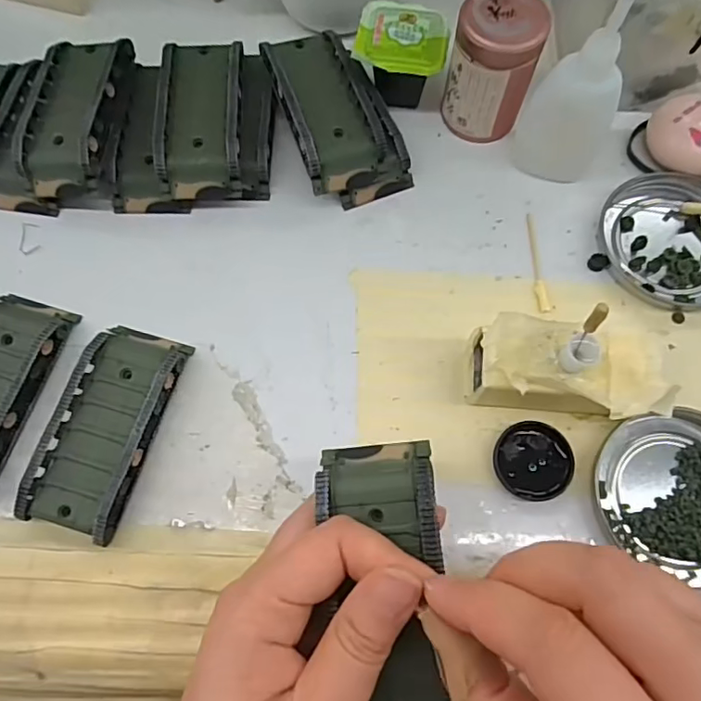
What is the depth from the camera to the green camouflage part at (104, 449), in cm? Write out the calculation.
Opposite edges: (143, 332), (59, 524)
Physical size across the view ≈ 9.8 cm
Size in pixels = √((143 − 59)² + (524 − 332)²) = 210 px
Focal length ≈ 550 px
Depth = focal length × physical size ÷ size in pixels = 550 × 9.8 ÷ 210 = 25.7 cm
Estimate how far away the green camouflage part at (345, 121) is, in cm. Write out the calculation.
Opposite edges: (309, 36), (372, 201)
Physical size across the view ≈ 9.9 cm
Size in pixels = √((372 − 309)² + (201 − 36)²) = 177 px
Depth = focal length × physical size ÷ size in pixels = 550 × 9.9 ÷ 177 = 30.8 cm
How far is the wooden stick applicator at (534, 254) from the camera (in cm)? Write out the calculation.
Opposite edges: (526, 215), (548, 313)
Physical size across the view ≈ 5.4 cm
Size in pixels = √((548 − 526)² + (313 − 215)²) = 100 px
Depth = focal length × physical size ÷ size in pixels = 550 × 5.4 ÷ 100 = 29.7 cm
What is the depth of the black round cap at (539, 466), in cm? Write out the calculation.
Opposite edges: (492, 461), (574, 461)
Physical size across the view ≈ 3.8 cm
Size in pixels = 574 − 492 = 82 px
Depth = focal length × physical size ÷ size in pixels = 550 × 3.8 ÷ 82 = 25.5 cm
